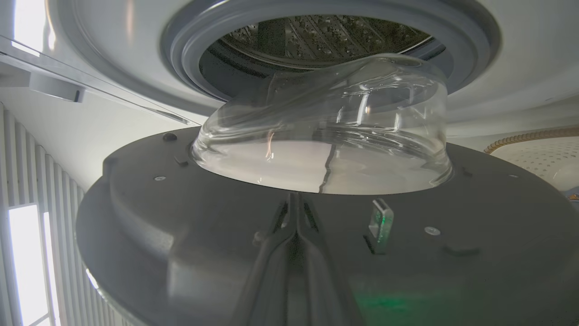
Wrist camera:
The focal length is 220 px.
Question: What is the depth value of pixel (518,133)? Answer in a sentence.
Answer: From the viewpoint of this photo, pixel (518,133) is 36.4 centimeters away.

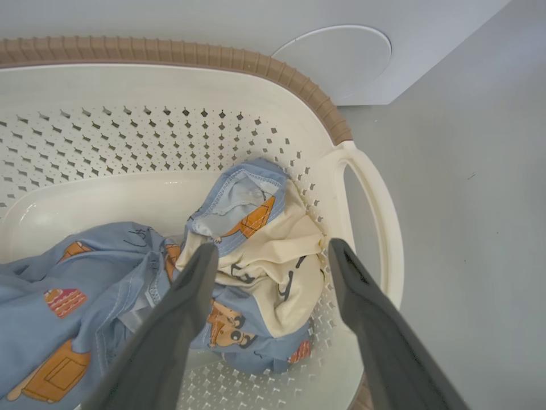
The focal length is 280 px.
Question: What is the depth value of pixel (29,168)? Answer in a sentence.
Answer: From the viewpoint of this photo, pixel (29,168) is 21.0 centimeters away.

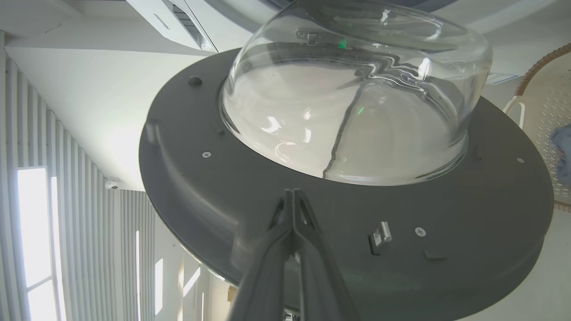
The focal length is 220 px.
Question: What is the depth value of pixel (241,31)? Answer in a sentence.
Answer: From the viewpoint of this photo, pixel (241,31) is 39.3 centimeters away.

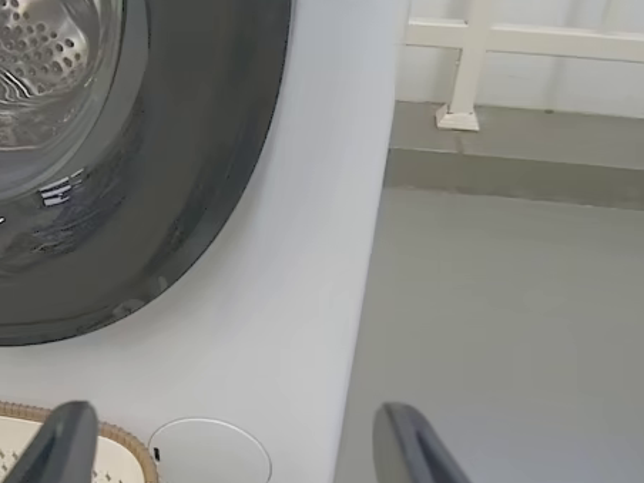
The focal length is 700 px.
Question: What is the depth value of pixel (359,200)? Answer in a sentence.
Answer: From the viewpoint of this photo, pixel (359,200) is 43.7 centimeters away.

